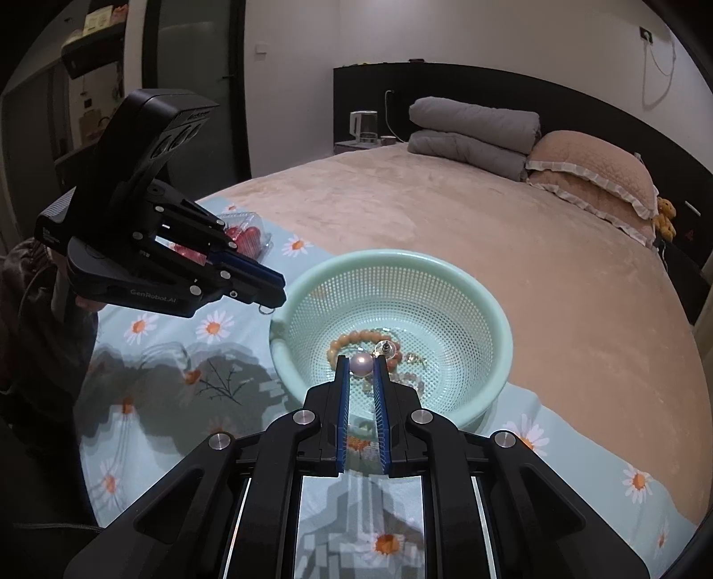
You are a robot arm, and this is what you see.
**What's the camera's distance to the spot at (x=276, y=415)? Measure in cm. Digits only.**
23.4

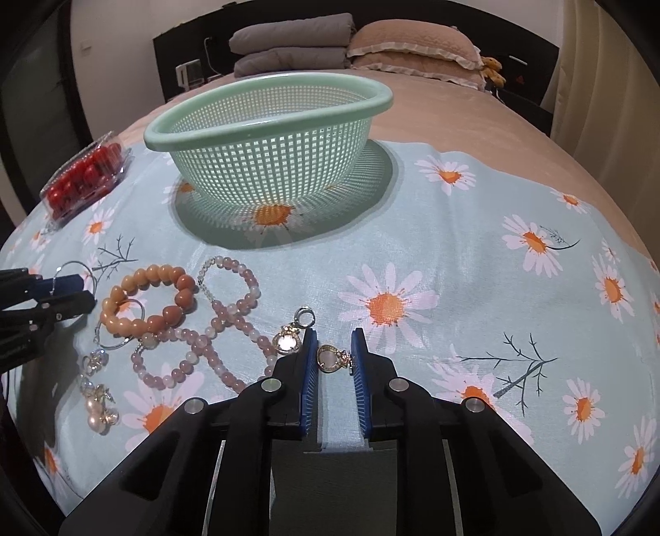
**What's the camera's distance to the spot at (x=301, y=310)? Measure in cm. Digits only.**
13.1

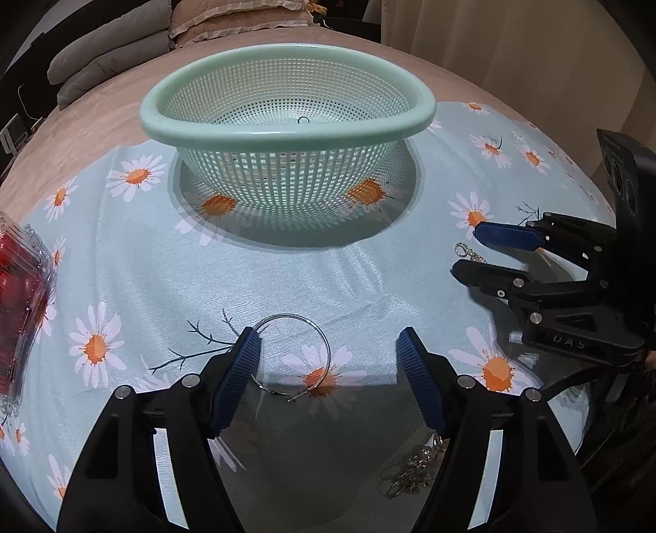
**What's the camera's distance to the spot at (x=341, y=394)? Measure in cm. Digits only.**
11.1

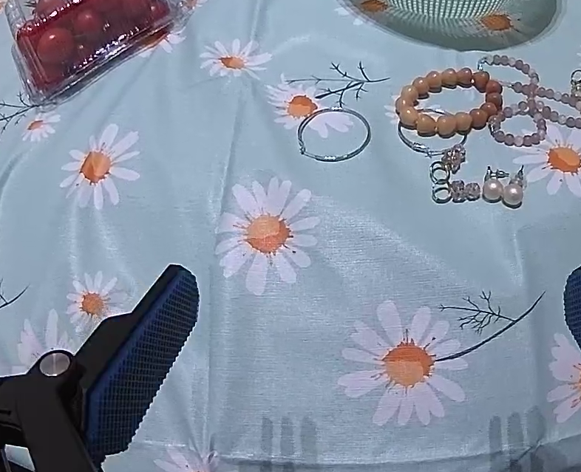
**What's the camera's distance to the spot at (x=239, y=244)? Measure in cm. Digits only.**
24.5

